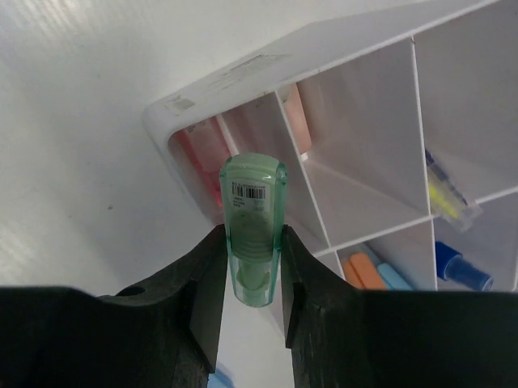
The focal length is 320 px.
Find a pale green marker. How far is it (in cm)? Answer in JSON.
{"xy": [254, 178], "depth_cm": 12.1}
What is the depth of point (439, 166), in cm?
16.8
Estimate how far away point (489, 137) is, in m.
0.162
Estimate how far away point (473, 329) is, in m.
0.031
